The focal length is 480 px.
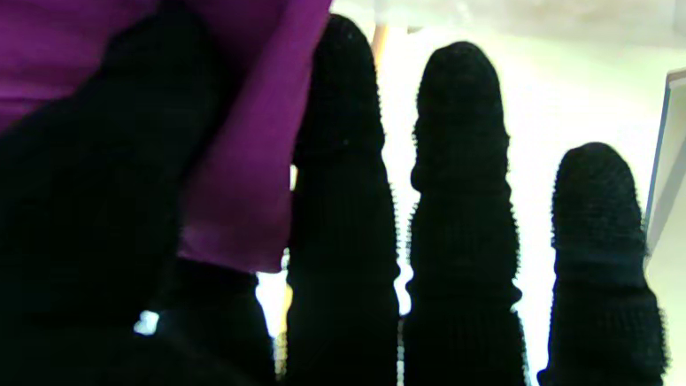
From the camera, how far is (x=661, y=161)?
0.389 meters

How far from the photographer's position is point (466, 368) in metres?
0.088

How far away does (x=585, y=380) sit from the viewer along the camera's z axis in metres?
0.099

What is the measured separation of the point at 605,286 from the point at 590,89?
0.333 meters

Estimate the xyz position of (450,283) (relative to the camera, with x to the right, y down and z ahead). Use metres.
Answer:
(0.020, 0.017, 0.091)

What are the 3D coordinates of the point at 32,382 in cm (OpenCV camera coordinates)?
(-3.2, 2.0, 4.9)

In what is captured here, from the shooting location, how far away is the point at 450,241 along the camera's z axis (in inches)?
3.57

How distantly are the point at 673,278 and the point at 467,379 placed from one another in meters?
0.398

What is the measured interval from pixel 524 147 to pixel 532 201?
0.047 metres

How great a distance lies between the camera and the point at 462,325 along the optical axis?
0.295ft

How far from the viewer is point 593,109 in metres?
0.391

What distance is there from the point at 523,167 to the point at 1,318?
16.19 inches

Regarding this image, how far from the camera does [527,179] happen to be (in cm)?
41.5

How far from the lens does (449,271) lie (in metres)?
0.091

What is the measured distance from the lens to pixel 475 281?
91 mm

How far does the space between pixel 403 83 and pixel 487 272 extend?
0.353 m

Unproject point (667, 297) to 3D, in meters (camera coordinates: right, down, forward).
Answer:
(0.268, 0.086, 0.399)
